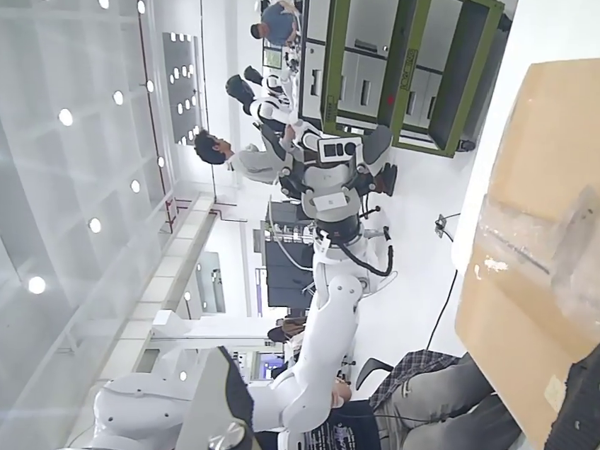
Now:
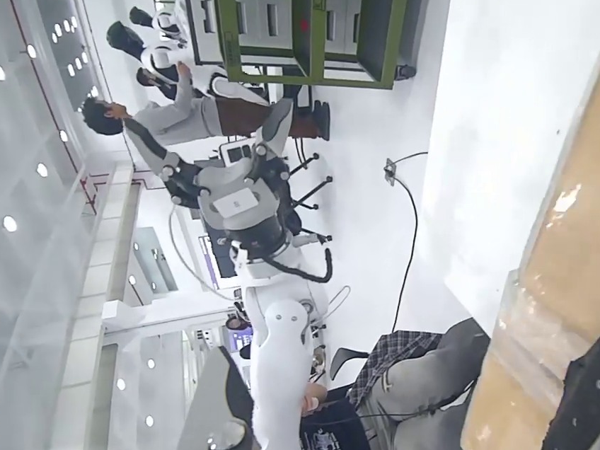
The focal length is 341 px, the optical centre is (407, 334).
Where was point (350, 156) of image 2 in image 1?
[407, 211]
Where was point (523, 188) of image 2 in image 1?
hidden
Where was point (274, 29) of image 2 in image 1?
[365, 100]
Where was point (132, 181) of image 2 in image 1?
[210, 210]
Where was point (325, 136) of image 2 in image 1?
[389, 193]
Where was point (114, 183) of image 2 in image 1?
[195, 209]
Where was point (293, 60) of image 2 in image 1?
[376, 126]
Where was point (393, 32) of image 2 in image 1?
[459, 114]
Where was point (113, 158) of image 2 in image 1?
[199, 188]
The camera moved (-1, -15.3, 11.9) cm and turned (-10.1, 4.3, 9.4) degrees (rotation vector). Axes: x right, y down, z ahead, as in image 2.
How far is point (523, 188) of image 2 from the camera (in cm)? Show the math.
Same point in image 1: hidden, so can't triangulate
Depth ≈ 32.2 cm
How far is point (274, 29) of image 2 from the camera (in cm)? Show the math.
Same point in image 1: (365, 100)
Lens distortion: too large to triangulate
Depth ≈ 125.8 cm
